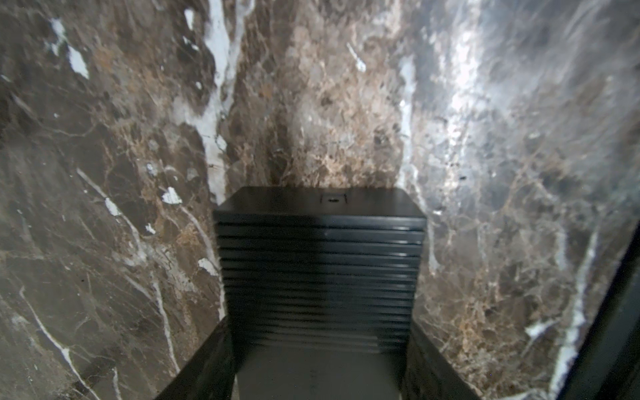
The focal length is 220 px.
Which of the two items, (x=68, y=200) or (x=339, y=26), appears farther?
(x=68, y=200)

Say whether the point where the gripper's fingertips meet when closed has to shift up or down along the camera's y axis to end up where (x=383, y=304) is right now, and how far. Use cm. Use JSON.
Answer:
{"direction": "up", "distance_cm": 1.8}

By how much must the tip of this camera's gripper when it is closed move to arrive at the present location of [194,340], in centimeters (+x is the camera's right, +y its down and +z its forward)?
(-7.9, 3.5, 5.2)

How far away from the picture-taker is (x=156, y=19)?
0.277 ft

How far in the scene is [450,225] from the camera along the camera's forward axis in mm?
92

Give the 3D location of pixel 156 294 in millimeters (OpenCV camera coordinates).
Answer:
(-98, 54, 137)

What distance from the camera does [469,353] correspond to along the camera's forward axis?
112 millimetres

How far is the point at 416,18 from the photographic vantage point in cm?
7.1

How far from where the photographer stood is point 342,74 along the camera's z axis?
0.080 metres

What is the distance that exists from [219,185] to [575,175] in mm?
138

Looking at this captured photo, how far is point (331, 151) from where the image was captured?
0.295 feet

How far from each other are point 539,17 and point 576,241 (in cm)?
7.6

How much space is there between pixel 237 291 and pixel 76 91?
0.368 feet

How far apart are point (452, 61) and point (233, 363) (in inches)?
4.99

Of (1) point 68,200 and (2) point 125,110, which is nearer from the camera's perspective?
(2) point 125,110

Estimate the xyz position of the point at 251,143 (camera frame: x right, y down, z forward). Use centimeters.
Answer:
(-2.7, -2.2, 9.4)

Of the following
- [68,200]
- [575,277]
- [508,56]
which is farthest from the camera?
[68,200]

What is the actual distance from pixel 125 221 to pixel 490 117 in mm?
174

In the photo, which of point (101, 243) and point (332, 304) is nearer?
point (332, 304)

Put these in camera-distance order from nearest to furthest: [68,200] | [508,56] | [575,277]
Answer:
1. [508,56]
2. [575,277]
3. [68,200]

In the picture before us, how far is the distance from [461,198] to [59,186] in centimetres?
19.9

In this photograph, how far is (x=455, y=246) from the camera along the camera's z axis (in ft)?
0.310

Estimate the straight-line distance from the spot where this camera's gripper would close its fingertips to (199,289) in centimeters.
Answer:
7.6

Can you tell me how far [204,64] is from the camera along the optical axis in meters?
0.087

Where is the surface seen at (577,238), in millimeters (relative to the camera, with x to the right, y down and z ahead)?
(100, 14, 85)

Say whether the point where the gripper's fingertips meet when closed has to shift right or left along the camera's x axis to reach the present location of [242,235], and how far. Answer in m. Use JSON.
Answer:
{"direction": "left", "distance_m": 0.023}

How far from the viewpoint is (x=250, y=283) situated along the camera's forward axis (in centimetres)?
7.7
